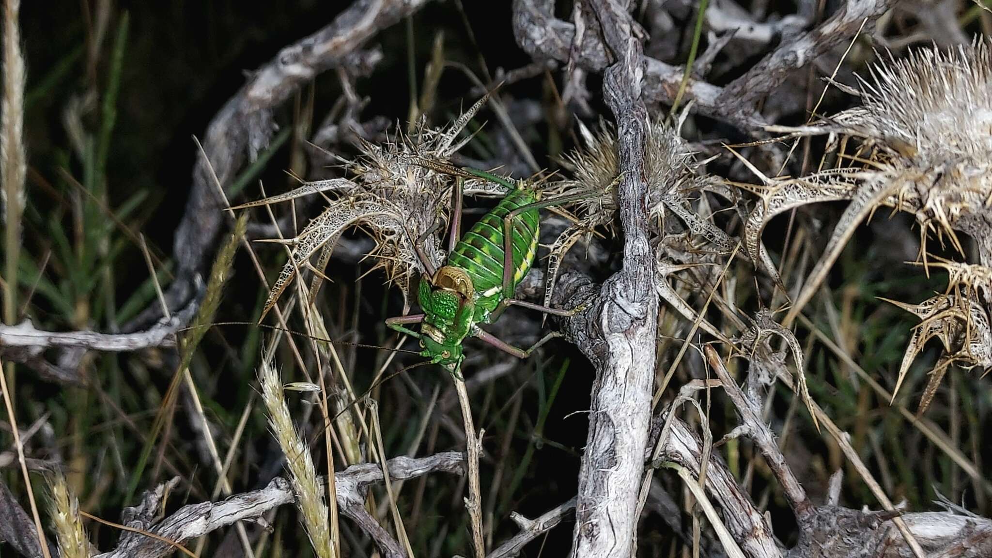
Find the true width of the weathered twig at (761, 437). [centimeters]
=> 0.5cm.
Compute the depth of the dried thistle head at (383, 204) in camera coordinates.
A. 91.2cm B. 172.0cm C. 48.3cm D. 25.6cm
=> D. 25.6cm
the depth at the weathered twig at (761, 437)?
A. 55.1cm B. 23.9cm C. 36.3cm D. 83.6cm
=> B. 23.9cm
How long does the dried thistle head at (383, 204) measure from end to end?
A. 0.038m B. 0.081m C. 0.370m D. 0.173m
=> B. 0.081m
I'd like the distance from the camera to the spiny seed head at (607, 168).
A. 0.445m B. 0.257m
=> B. 0.257m
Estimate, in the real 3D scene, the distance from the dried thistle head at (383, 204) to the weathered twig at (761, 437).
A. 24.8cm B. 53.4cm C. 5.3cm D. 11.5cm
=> D. 11.5cm
